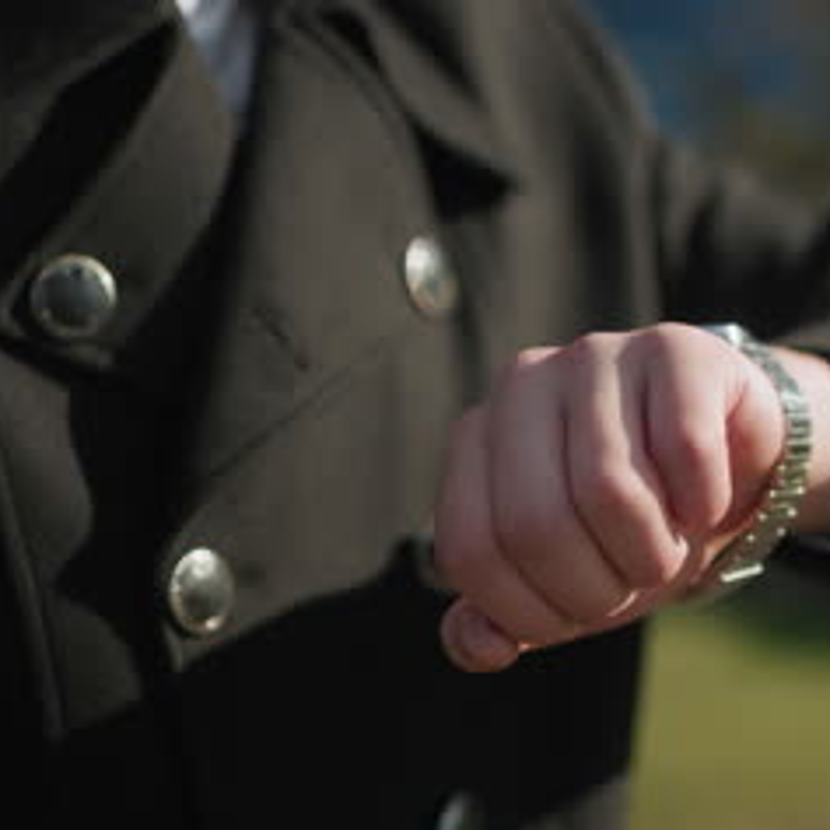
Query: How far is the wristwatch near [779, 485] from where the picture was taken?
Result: 70.1cm.
